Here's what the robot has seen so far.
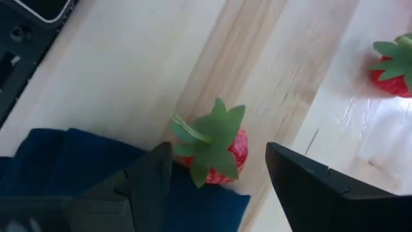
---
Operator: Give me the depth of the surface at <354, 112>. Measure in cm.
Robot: 14.3
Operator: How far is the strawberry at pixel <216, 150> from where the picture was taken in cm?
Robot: 11.0
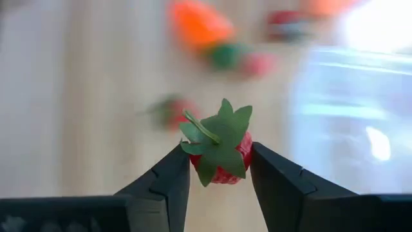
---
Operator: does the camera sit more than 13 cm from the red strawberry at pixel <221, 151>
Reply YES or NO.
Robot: NO.
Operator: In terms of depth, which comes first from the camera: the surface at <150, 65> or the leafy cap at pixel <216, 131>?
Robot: leafy cap at pixel <216, 131>
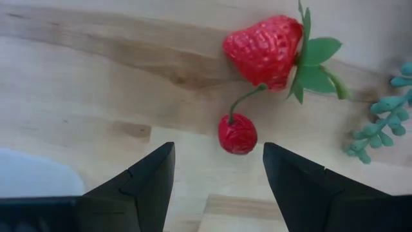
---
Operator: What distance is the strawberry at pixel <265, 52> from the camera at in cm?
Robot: 8.0
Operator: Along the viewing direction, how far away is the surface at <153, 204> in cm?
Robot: 7.1
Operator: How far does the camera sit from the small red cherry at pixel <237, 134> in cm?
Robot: 10.8
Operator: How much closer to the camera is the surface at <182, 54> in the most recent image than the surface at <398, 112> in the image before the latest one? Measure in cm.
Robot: 15.3
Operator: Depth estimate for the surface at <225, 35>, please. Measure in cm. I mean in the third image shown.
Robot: 10.5
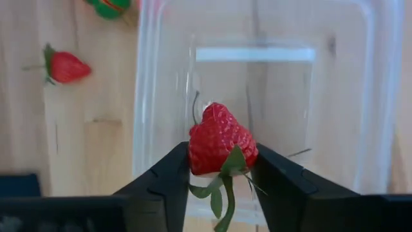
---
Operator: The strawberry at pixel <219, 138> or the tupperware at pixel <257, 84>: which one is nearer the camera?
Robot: strawberry
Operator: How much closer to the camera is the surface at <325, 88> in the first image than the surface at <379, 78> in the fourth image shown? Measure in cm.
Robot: 6.0
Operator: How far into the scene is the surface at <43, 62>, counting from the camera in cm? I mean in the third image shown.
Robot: 10.6
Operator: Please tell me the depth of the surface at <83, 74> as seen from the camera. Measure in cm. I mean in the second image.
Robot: 22.9
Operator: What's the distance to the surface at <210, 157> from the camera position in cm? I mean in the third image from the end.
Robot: 9.0
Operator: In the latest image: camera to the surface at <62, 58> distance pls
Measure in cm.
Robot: 22.1
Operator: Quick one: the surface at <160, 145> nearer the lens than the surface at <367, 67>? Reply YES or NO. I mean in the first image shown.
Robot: YES.
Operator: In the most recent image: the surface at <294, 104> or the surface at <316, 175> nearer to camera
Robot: surface at <316, 175>
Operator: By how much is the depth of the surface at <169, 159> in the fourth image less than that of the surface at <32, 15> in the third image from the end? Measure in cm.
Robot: 15.4
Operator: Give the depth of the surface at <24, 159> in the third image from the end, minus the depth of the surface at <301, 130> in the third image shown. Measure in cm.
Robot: 7.6
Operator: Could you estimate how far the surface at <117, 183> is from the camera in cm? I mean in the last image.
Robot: 23.1
